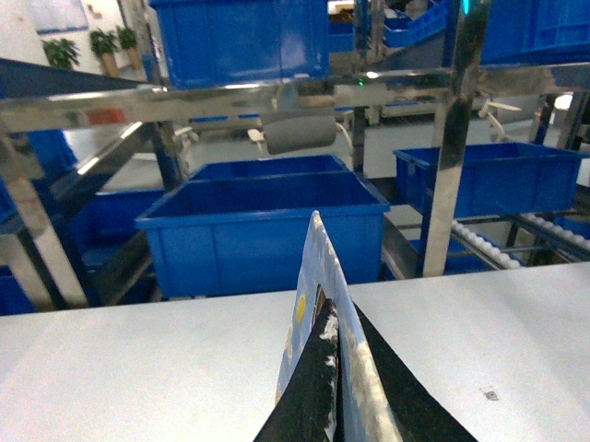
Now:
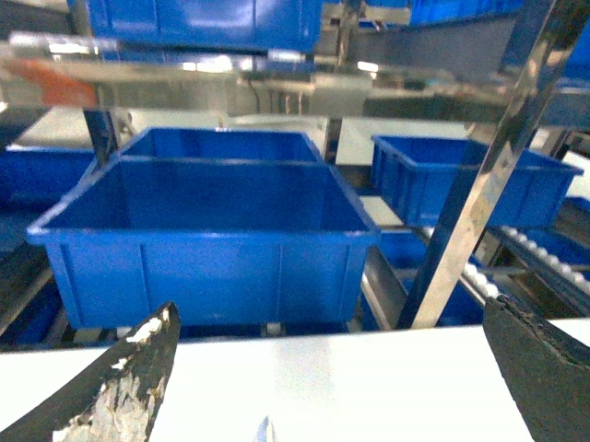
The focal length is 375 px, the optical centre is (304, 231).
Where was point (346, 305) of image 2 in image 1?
[369, 267]
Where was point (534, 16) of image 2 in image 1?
[454, 26]
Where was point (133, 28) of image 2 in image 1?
[199, 82]
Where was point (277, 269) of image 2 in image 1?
hidden
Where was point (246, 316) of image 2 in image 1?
[291, 280]
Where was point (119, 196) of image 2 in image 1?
[189, 209]
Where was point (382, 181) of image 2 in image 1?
[406, 188]
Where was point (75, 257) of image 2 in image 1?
[166, 237]
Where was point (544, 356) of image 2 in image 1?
on the gripper
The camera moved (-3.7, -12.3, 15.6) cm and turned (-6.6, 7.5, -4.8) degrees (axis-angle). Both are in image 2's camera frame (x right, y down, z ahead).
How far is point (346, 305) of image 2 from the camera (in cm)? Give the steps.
In image 1: (369, 267)
Lens distortion: small
With the camera's turn undone = (369, 267) rotated by (6.6, -7.5, 4.8) degrees = (318, 227)
Parallax in y = 227 - 305 = -78 px
Pixels from centre = 227 - 231 = -4 px
Depth = (focal length · move down - pixels from centre · move ahead) / parallax = (375 · (-12.3) - (-4) · 15.6) / (-78) = (-4612.5 - (-62.4)) / (-78) = -4550.1 / (-78) = 58.3 cm
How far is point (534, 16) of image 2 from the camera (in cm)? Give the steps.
In image 1: (454, 26)
Lens distortion: small
With the camera's turn undone = (454, 26) rotated by (6.6, -7.5, 4.8) degrees = (426, -11)
Parallax in x = 426 - 534 = -108 px
Pixels from centre = 426 - 304 = 122 px
Depth = (focal length · move right - pixels from centre · move ahead) / parallax = (375 · (-3.7) - 122 · 15.6) / (-108) = (-1387.5 - 1903.2) / (-108) = -3290.7 / (-108) = 30.5 cm
